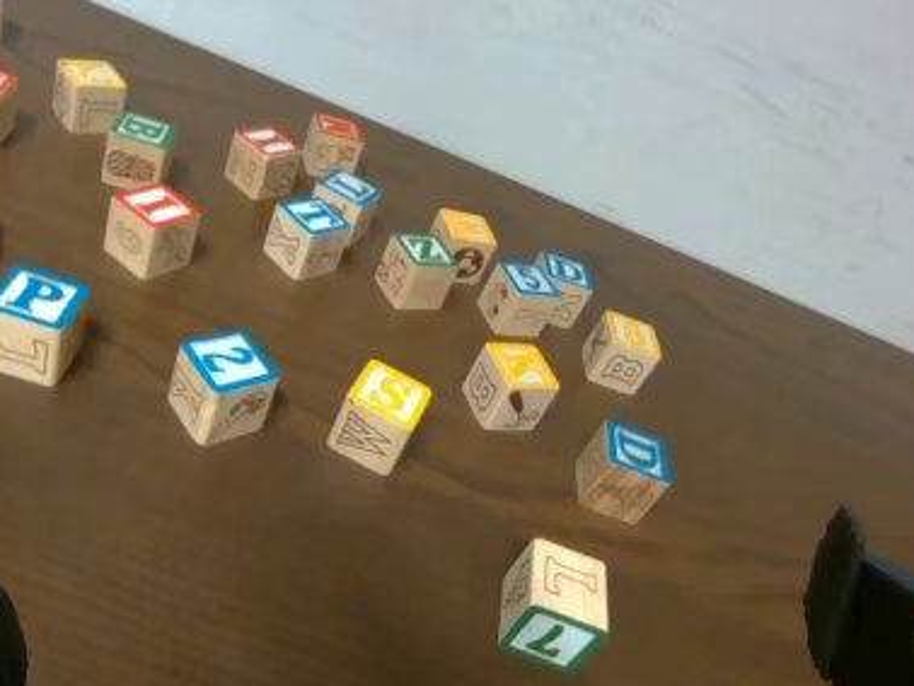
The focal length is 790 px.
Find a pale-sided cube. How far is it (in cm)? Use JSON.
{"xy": [226, 370], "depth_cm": 29.8}
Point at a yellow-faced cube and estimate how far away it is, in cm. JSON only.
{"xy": [388, 399], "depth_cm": 31.9}
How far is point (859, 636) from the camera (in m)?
0.085
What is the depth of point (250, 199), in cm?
45.6
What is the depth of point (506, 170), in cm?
60.7
